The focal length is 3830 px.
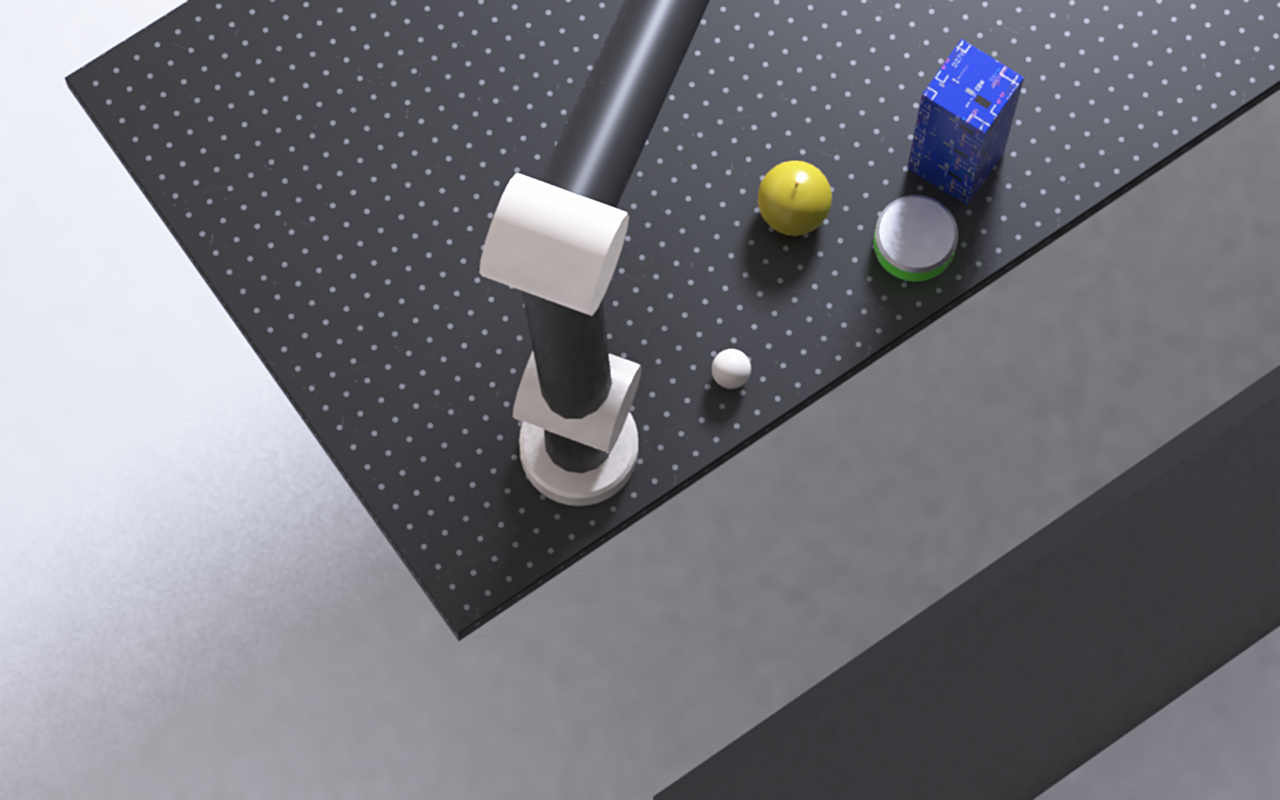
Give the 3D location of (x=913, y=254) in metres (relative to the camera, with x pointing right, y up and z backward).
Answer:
(0.281, 0.149, -3.926)

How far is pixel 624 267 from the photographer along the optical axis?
3956mm

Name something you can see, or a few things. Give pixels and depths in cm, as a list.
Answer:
- ball [731,368]: 388.2 cm
- box [964,122]: 379.4 cm

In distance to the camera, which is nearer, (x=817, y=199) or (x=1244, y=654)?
(x=817, y=199)

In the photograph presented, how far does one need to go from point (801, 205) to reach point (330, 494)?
1.14m

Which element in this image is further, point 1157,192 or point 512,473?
point 1157,192

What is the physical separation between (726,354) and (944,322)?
3.557 feet

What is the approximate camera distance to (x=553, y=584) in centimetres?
481.9

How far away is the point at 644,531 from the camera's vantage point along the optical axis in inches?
190.60

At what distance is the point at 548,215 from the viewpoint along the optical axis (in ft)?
10.39

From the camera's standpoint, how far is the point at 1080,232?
16.300 feet

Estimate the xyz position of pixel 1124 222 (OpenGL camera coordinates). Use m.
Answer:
(0.630, 0.231, -4.973)

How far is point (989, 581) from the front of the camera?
324.9 cm

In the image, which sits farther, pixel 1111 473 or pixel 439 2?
pixel 1111 473

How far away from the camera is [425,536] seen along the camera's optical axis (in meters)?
3.87

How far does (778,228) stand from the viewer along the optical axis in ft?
12.90

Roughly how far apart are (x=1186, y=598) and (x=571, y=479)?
68.9 centimetres

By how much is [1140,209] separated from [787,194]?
3.878 ft
